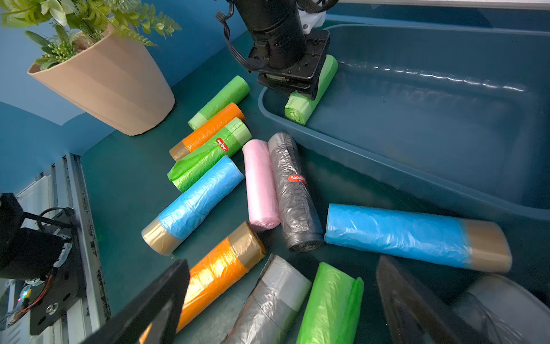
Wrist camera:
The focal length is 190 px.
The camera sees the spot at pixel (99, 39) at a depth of 14.4in.
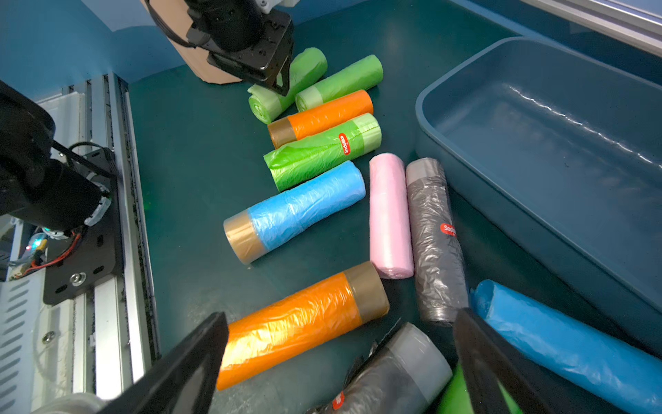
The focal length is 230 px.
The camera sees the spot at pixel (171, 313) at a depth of 9.5in.
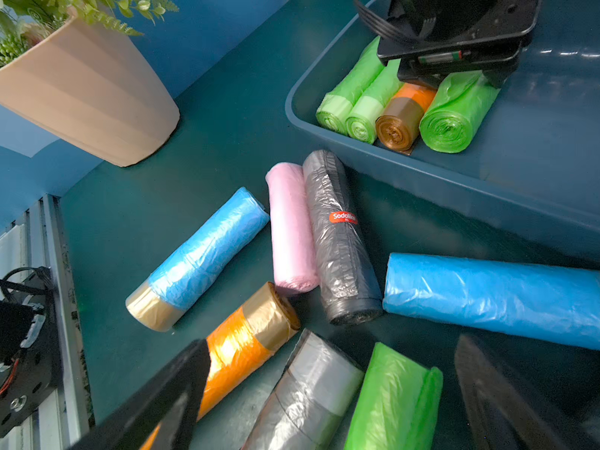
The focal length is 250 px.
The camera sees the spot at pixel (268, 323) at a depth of 8.0in.
